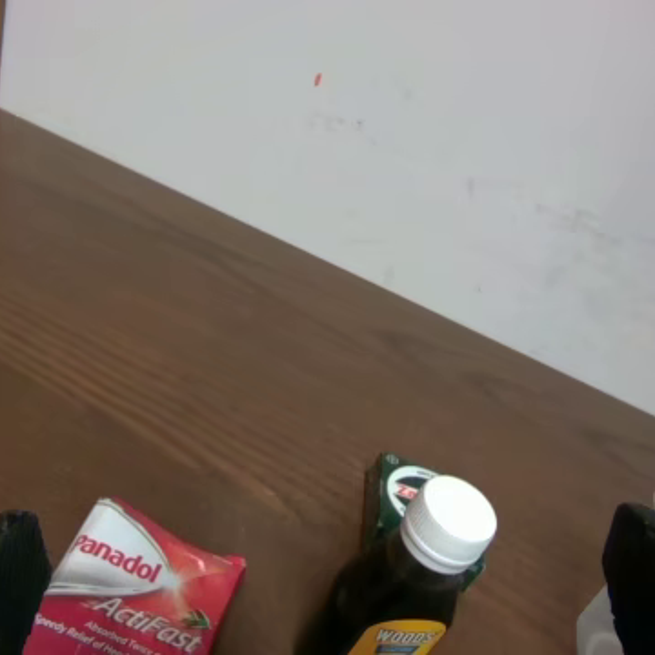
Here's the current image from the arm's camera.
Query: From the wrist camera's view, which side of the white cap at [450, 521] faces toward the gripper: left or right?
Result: left
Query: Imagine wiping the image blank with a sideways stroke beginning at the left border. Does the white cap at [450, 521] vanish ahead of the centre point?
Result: no
